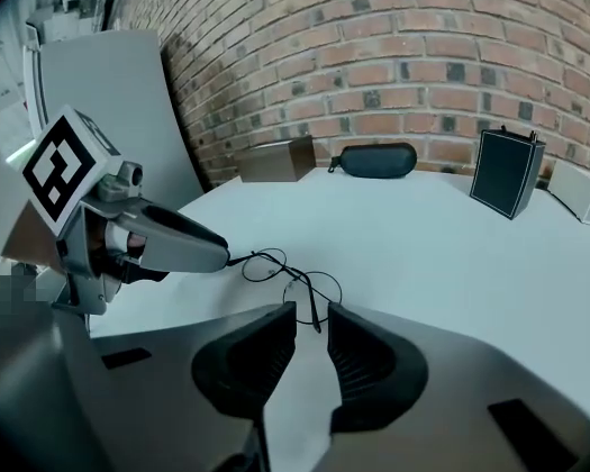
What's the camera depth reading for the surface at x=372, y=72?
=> 25.1 centimeters
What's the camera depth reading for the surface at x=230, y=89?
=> 43.6 centimeters
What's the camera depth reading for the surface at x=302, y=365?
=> 11.4 centimeters
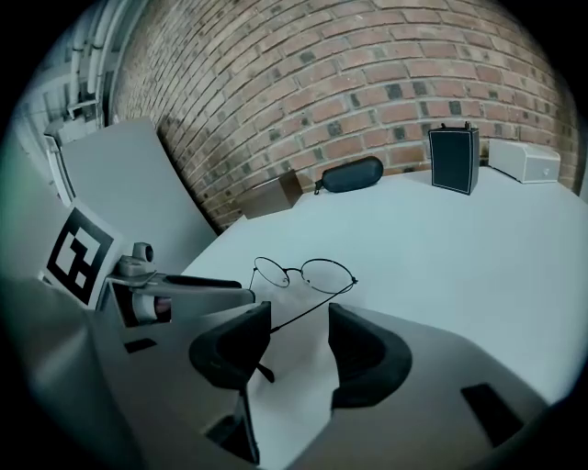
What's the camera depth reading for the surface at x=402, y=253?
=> 14.8 centimeters
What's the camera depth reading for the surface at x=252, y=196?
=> 43.0 centimeters
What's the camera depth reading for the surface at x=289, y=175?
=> 42.9 centimeters
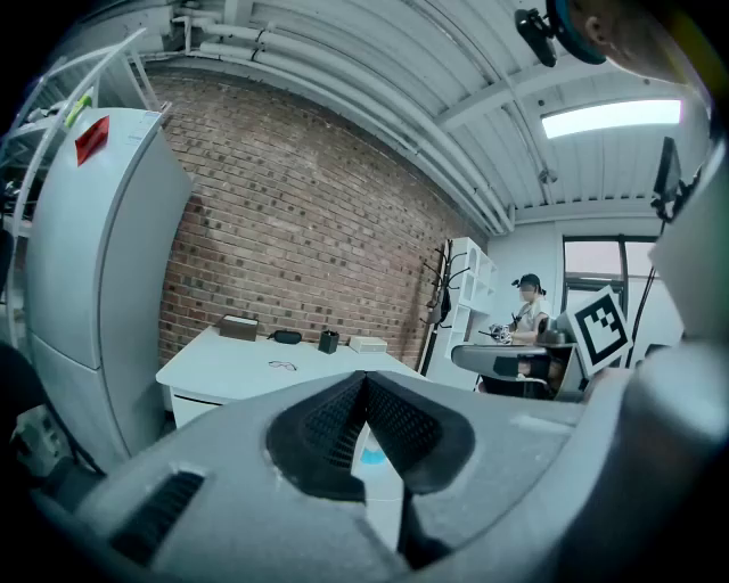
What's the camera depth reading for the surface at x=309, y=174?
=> 102.6 centimeters
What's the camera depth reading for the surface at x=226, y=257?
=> 82.3 centimeters
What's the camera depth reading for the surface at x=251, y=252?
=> 89.5 centimeters
